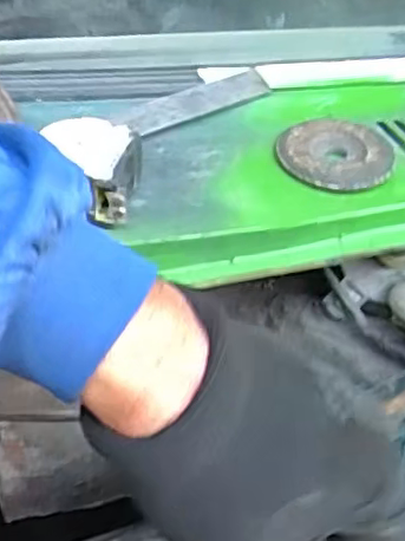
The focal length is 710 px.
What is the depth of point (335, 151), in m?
0.501
